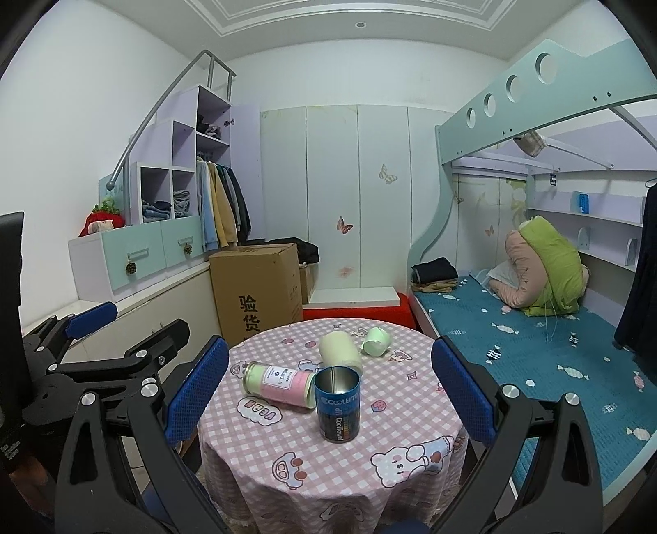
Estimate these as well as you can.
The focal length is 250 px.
Taking depth into account, what's the distance between the cardboard box at 257,290 and the cream cup at 340,351? Tell me briefly.
Answer: Estimated: 92.3 centimeters.
Check which of the small green cup at 376,340 and the round table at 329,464 is farther from the camera. Answer in a sentence.
Answer: It's the small green cup.
From the camera, how far is the blue tin cup at 338,405? Tell me briefly.
Answer: Around 30.3 centimeters.
